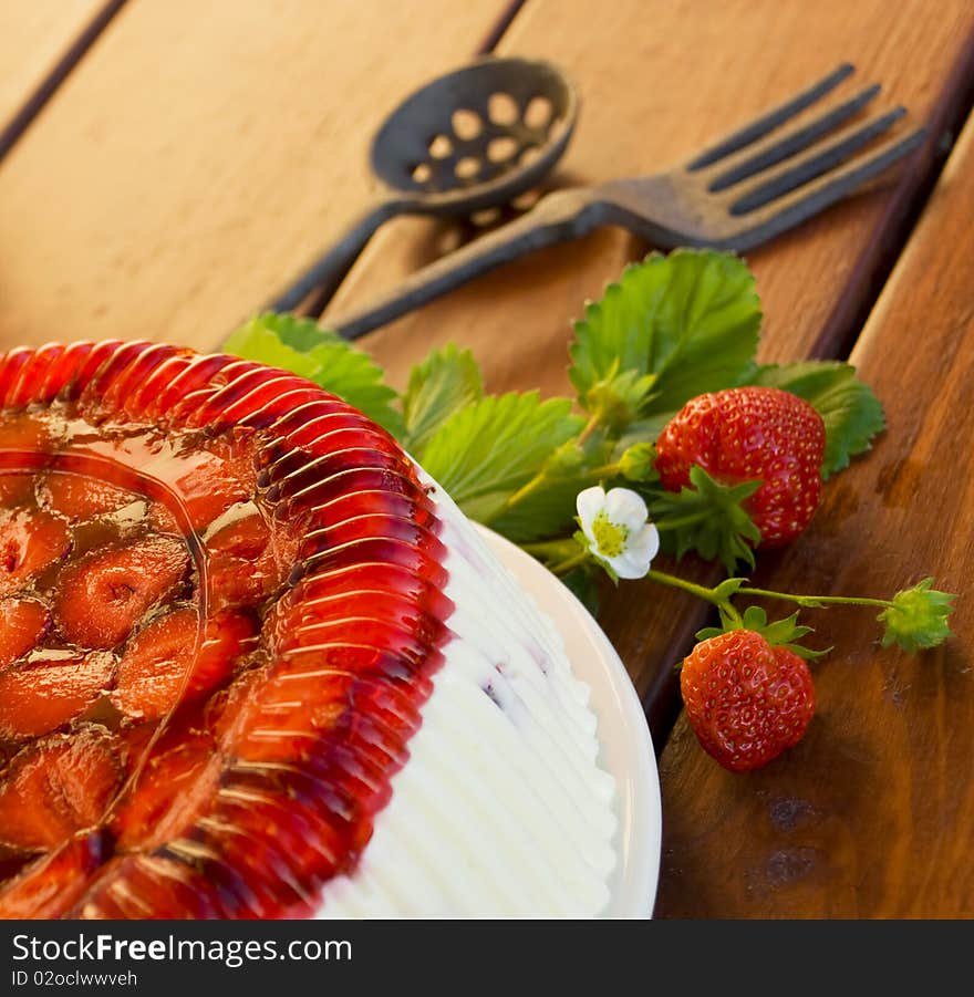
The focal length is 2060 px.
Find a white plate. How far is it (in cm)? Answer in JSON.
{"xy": [611, 730], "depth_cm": 39.6}
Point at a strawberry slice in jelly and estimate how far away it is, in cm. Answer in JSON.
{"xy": [178, 661], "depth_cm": 34.9}
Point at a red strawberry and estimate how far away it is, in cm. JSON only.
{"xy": [752, 454], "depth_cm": 41.7}
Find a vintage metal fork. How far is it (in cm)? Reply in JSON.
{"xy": [686, 197], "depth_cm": 51.8}
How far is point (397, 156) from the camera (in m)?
0.561
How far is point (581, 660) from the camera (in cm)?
40.7
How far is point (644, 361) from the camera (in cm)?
46.3
